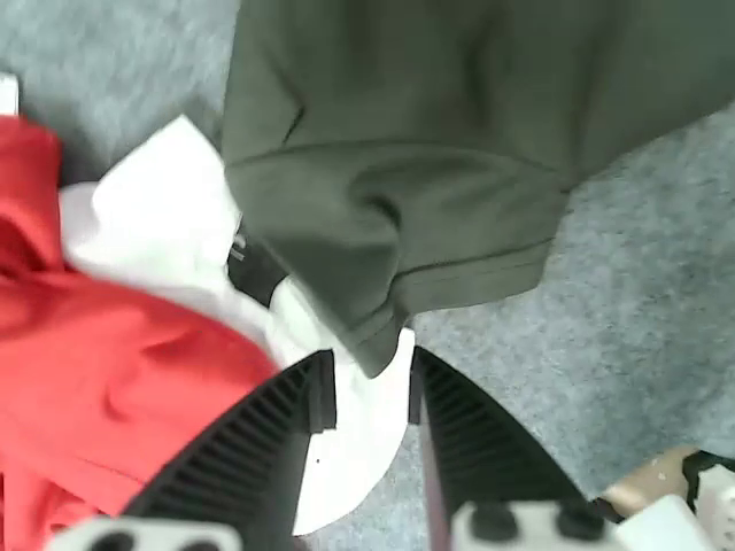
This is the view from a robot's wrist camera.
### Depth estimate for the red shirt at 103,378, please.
It's 16.9 cm away.

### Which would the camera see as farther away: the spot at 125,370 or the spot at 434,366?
The farther one is the spot at 125,370.

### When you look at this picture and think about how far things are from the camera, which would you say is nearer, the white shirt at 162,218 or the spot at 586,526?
That's the spot at 586,526.

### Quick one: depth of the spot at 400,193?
Close to 20.8 cm.

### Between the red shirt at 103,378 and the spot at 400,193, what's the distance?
Close to 12.5 cm.

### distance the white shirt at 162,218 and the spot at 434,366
Close to 11.9 cm.

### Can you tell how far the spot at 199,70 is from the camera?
The spot at 199,70 sits about 20.1 cm away.

